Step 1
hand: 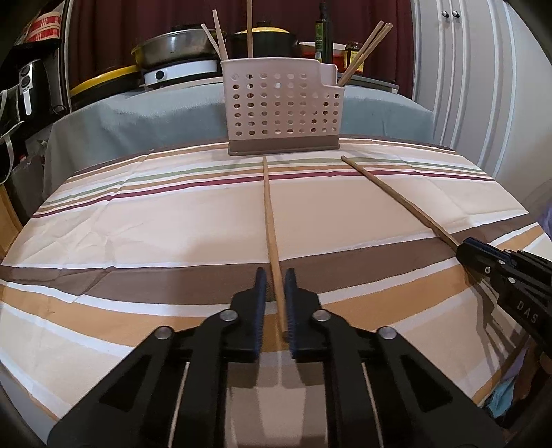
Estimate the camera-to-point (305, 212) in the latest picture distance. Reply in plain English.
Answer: Roughly 7.6 in from the viewpoint.
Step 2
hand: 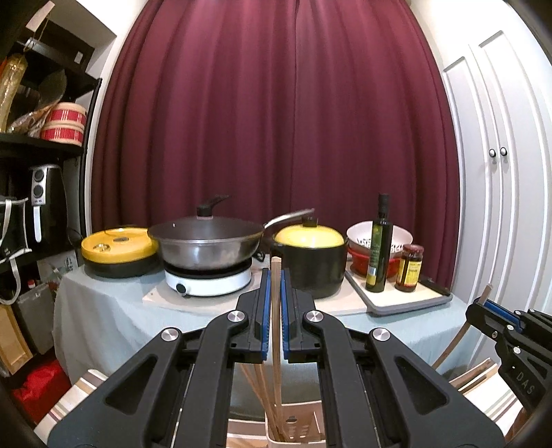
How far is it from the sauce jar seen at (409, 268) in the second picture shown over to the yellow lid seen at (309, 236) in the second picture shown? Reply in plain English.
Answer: ~11.9 in
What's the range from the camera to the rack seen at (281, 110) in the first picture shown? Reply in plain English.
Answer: It's about 10.9 in away.
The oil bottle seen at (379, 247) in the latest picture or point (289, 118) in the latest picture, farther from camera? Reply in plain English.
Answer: It would be point (289, 118) in the latest picture.
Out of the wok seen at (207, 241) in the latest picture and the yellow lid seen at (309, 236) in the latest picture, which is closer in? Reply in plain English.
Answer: The wok.
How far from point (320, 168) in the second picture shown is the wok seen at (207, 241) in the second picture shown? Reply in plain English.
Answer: Best guess: 23.3 in.
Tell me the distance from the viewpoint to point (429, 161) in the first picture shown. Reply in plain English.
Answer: Point (429, 161) in the first picture shown sits about 12.7 in away.
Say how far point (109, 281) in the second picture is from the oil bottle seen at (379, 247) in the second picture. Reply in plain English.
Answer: I'd say 29.4 in.
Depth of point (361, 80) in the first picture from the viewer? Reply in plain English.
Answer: About 19.5 in from the camera.
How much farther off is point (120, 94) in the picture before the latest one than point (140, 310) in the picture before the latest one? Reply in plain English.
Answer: 13.3 in behind.
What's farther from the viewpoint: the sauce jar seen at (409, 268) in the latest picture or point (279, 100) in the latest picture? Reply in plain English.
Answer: Point (279, 100) in the latest picture is the more distant one.
